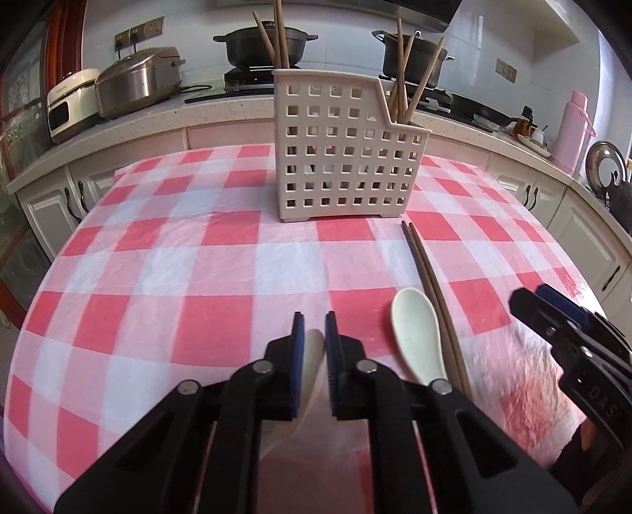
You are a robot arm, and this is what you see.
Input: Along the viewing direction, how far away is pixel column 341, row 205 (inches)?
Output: 9.5 in
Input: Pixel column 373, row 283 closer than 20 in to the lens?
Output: Yes
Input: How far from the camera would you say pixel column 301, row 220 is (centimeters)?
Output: 24.8 cm
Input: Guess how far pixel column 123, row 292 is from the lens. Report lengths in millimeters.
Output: 166 mm
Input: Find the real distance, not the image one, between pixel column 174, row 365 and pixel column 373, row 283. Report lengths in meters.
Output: 0.163 m
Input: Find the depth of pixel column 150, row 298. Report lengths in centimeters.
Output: 16.6 cm
